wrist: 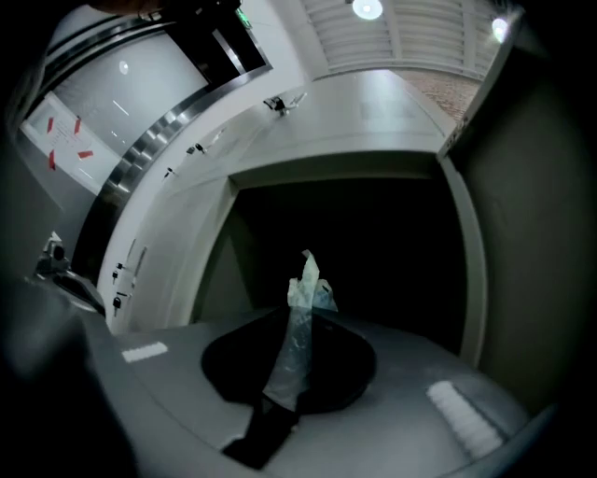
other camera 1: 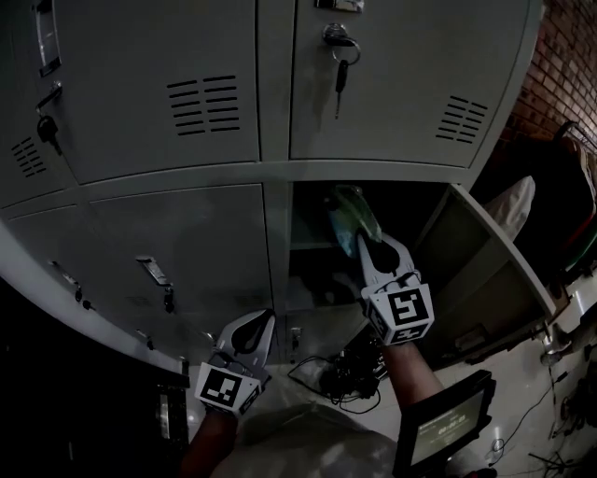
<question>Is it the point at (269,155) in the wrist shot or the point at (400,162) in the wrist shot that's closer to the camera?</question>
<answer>The closer one is the point at (400,162) in the wrist shot.</answer>
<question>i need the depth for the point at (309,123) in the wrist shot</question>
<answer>Approximately 6.5 inches.</answer>
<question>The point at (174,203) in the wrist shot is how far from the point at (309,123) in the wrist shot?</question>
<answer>I'd say 12.5 inches.</answer>
